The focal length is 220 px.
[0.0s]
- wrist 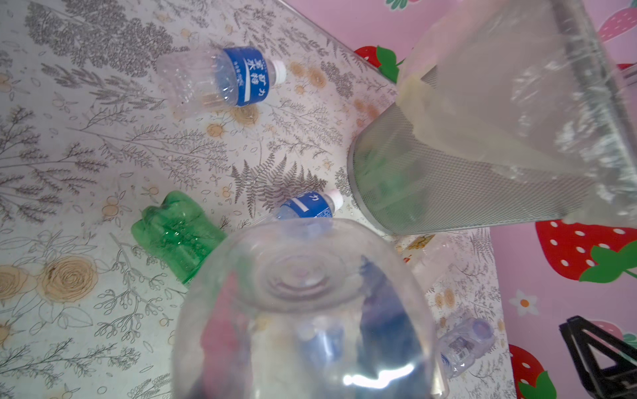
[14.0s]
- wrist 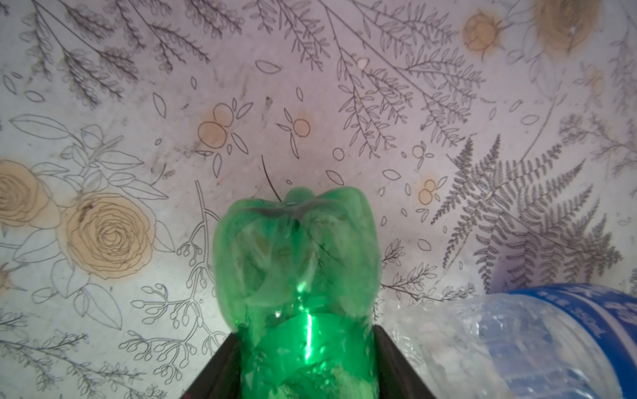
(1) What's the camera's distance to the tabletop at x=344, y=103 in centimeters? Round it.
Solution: 11 centimeters.
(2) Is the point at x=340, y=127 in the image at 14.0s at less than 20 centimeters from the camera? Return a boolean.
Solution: True
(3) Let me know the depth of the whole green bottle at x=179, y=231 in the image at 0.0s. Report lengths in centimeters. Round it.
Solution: 21 centimeters.
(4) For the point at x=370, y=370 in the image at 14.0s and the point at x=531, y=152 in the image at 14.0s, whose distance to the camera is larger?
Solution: The point at x=531, y=152 in the image at 14.0s.
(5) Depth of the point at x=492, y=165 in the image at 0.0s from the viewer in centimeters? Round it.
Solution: 23 centimeters.
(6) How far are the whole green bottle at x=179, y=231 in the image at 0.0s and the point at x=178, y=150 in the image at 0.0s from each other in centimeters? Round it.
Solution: 11 centimeters.
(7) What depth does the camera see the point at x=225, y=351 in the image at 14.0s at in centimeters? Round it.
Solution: 8 centimeters.
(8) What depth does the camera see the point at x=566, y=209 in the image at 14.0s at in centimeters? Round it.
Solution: 15 centimeters.
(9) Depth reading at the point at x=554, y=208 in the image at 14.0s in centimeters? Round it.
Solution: 14 centimeters.
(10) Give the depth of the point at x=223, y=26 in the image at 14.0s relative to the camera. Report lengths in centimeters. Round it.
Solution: 10 centimeters.
